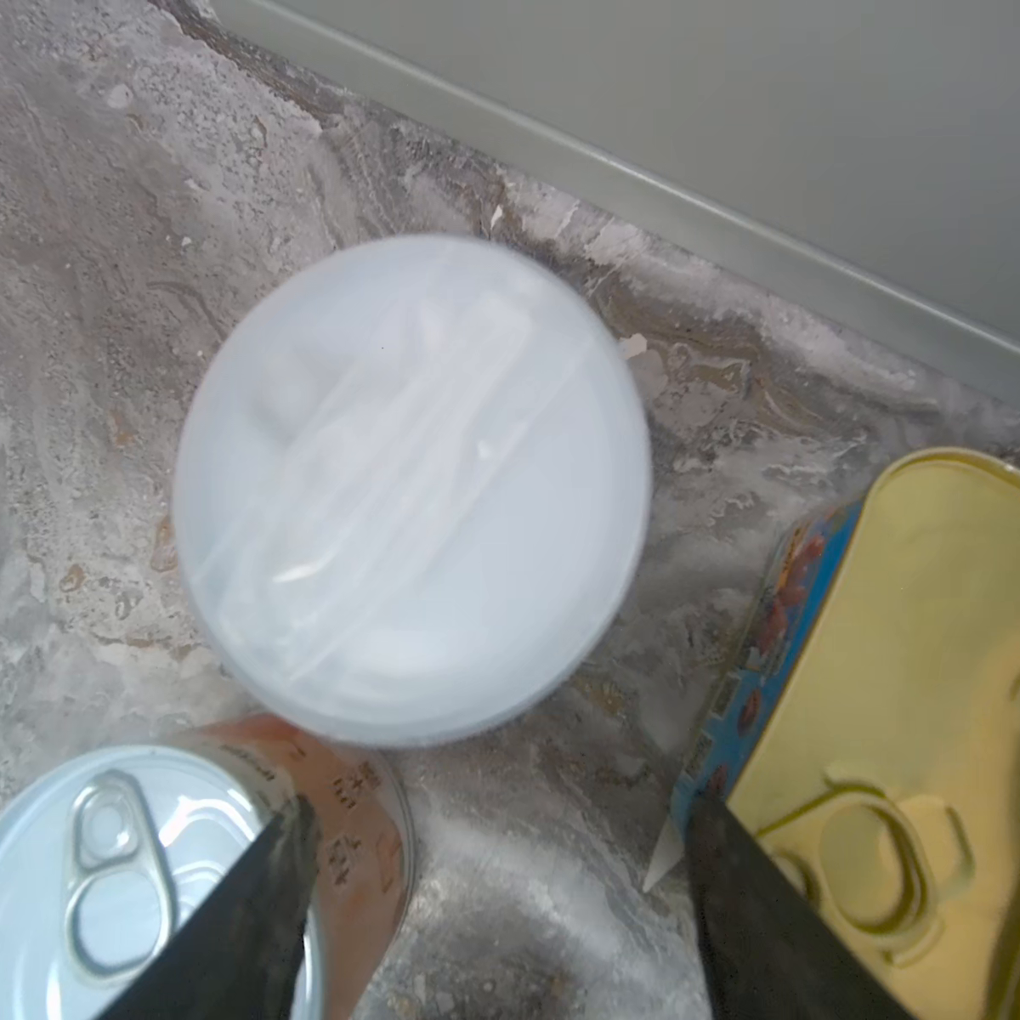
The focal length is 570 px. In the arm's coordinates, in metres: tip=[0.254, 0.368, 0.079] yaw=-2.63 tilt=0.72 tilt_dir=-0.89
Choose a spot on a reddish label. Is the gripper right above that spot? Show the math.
Reddish label: pixel (359, 846)
Where the gripper would land: (523, 754)
Offset right in the picture ≈ -0.032 m
Offset up in the picture ≈ -0.013 m
Picture right, in the arm's axes = (cos(yaw), sin(yaw)) = (cos(-2.63), sin(-2.63)) = (-0.872, -0.490)
Picture up, in the arm's axes = (-sin(yaw), cos(yaw)) = (0.490, -0.872)
Move = offset right · picture right + offset up · picture up = -0.032 · (-0.872, -0.490) + (-0.013) · (0.490, -0.872) = (0.022, 0.027) m
Goal = tip + move = (0.254, 0.368) + (0.022, 0.027) = (0.276, 0.395) m
Distance to move = √(0.022² + 0.027²) = 0.035 m
Lined up (within 0.02 m)? 0.035 ≥ 0.02, so no
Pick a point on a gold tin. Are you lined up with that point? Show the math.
Gold tin: pixel (956, 689)
Where the gripper would land: (523, 754)
Offset right in the picture ≈ 0.086 m
Offset up in the picture ≈ 0.018 m
Picture right, in the arm's axes = (cos(yaw), sin(yaw)) = (cos(-2.63), sin(-2.63)) = (-0.872, -0.490)
Picture up, in the arm's axes = (-sin(yaw), cos(yaw)) = (0.490, -0.872)
Move = offset right · picture right + offset up · picture up = 0.086 · (-0.872, -0.490) + 0.018 · (0.490, -0.872) = (-0.066, -0.058) m
Goal = tip + move = (0.254, 0.368) + (-0.066, -0.058) = (0.188, 0.310) m
Distance to move = √((-0.066)² + (-0.058)²) = 0.088 m
Lined up (within 0.02 m)? 0.088 ≥ 0.02, so no
